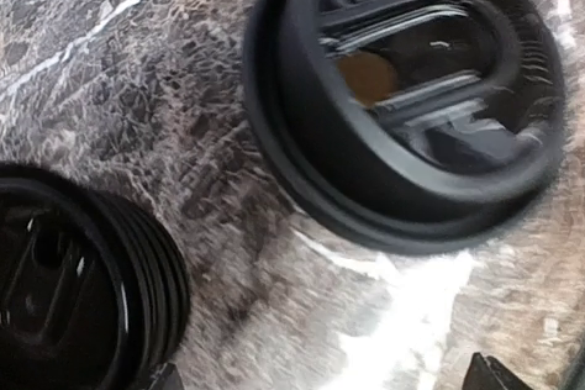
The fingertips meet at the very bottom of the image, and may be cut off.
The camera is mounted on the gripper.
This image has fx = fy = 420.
Prompt: Ignoring left-right and up-down, how far ahead of the fingers along the approach axis is the lidded cup near 405,87 in inches? Reply in plain English.
Response: 0.8 inches or so.

Prompt: What horizontal-and-vertical displacement aligns the gripper with the lidded cup near 405,87 in inches? Reply in plain English.
Response: Shift it 0.6 inches to the right and 2.6 inches up.

